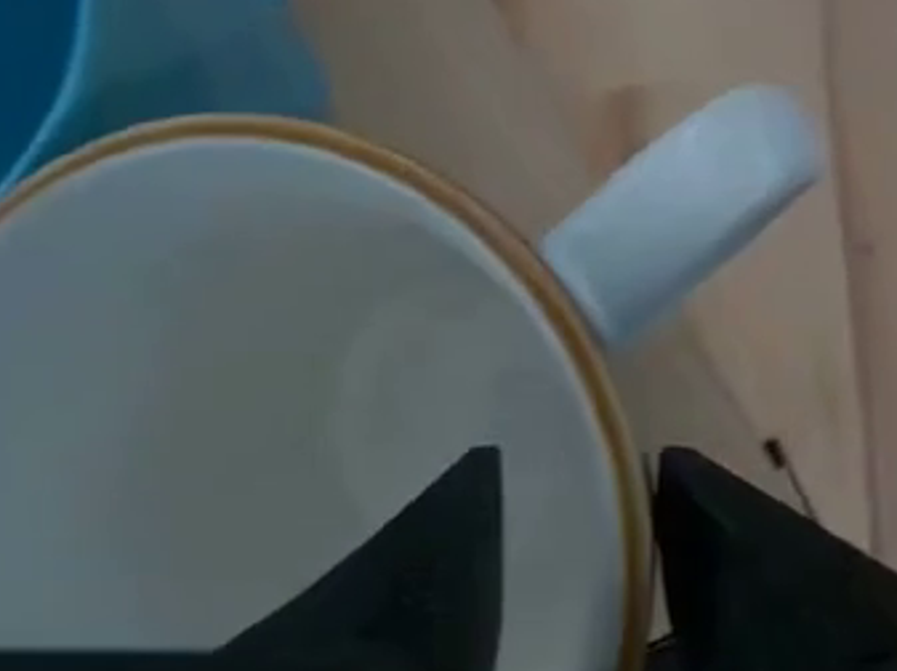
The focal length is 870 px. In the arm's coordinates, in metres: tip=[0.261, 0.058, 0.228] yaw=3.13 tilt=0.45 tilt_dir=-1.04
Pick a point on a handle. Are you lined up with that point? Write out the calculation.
Handle: at (698, 217)
Spot straight below the gripper: (695, 413)
Offset right in the image ~ 0.014 m
Offset up in the image ~ 0.032 m
Image right, in the arm's axes = (cos(yaw), sin(yaw)) = (cos(3.13), sin(3.13)) = (-1.000, 0.012)
Image up, in the arm's axes = (-sin(yaw), cos(yaw)) = (-0.012, -1.000)
Move = offset right * image right + offset up * image up = 0.014 * (-1.000, 0.012) + 0.032 * (-0.012, -1.000) = (-0.014, -0.032) m
New position = tip + move = (0.261, 0.058) + (-0.014, -0.032) = (0.247, 0.026) m
Length of the move = sqrt((-0.014)**2 + (-0.032)**2) = 0.035 m
Lined up (within 0.02 m)? 0.035 >= 0.02, so no
